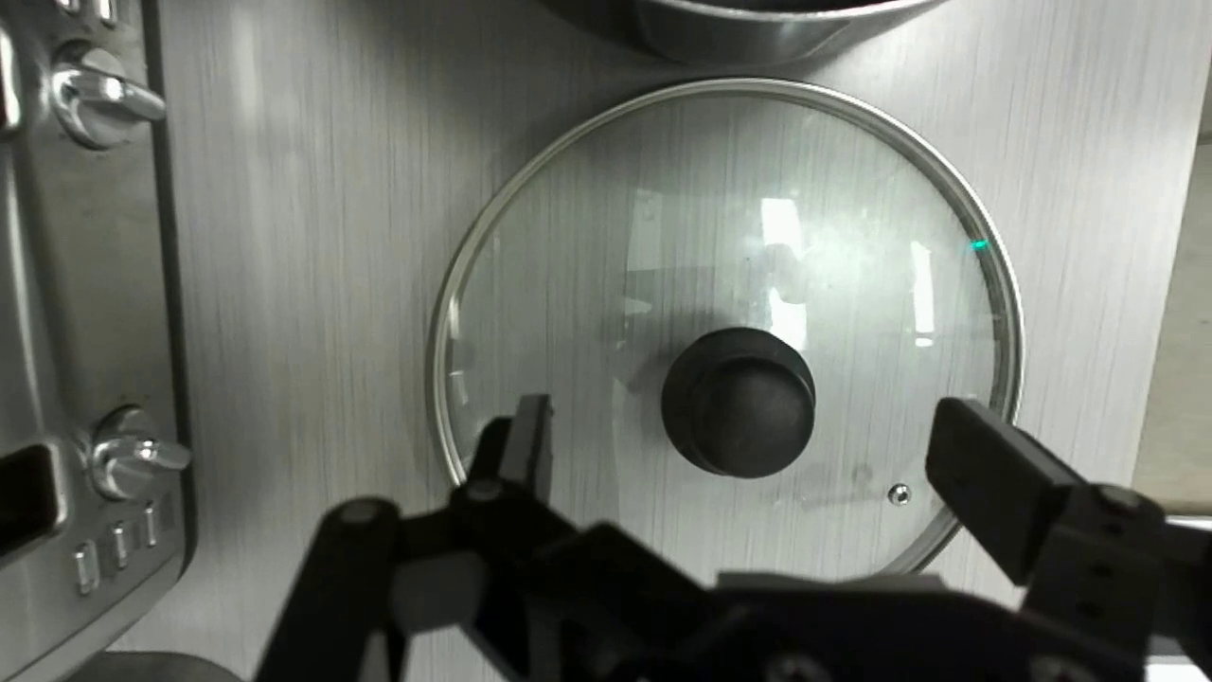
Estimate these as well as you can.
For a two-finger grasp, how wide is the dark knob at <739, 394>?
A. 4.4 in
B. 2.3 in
B. 2.3 in
